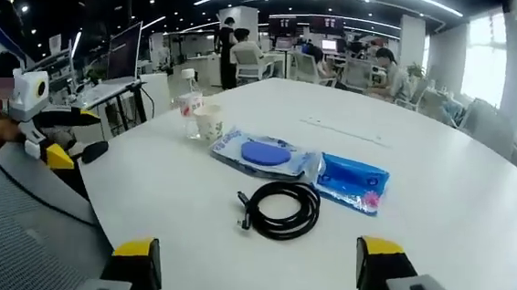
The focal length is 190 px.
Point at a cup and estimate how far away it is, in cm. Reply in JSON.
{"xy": [208, 116], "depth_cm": 40.3}
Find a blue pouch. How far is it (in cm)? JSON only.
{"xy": [350, 182], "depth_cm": 30.3}
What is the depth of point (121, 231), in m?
0.233
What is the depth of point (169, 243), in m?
0.227
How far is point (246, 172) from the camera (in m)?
0.362
